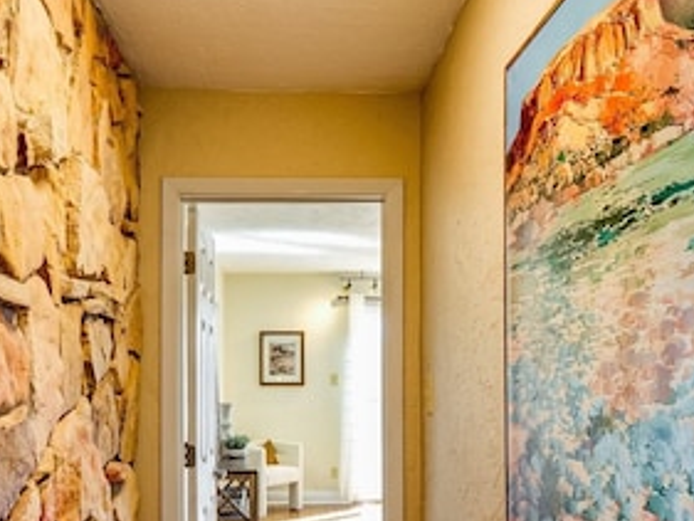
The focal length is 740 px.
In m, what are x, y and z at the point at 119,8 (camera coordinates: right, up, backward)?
(-0.63, 0.68, -2.14)

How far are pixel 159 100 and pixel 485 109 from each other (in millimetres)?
1272

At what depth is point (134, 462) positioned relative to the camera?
246cm

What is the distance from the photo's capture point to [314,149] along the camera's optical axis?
108 inches

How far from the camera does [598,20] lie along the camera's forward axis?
4.09 feet

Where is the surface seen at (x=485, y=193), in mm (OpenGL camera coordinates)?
(329, 150, -1907)

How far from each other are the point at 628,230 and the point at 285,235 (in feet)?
15.9

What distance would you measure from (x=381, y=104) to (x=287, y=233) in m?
3.05

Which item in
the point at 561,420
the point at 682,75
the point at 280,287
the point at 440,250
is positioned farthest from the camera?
the point at 280,287

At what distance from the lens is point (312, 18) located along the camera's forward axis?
2.22m

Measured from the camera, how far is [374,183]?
2743mm

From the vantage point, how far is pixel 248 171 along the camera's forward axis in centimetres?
269

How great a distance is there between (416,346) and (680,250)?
1.74 meters

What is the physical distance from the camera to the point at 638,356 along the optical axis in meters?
1.05

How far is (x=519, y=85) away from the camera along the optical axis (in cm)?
160

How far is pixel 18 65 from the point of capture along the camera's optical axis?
138cm

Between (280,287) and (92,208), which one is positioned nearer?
(92,208)

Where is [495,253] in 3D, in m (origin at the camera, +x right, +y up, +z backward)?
(0.34, 0.01, -1.81)

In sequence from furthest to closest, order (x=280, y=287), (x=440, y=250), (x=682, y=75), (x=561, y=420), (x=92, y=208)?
(x=280, y=287), (x=440, y=250), (x=92, y=208), (x=561, y=420), (x=682, y=75)

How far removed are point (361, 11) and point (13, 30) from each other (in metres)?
1.07

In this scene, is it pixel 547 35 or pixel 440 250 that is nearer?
pixel 547 35

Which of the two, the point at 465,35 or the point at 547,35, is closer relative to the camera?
the point at 547,35

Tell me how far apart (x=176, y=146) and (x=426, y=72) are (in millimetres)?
884
